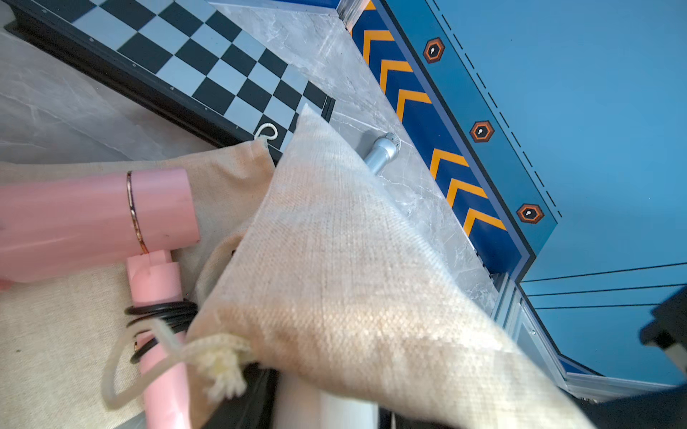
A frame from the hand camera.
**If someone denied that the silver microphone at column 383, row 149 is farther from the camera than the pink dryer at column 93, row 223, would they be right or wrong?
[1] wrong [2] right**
1

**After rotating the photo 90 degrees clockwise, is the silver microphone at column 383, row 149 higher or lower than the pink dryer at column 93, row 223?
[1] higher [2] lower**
2

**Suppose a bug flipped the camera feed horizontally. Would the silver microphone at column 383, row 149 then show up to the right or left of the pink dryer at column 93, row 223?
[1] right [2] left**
2

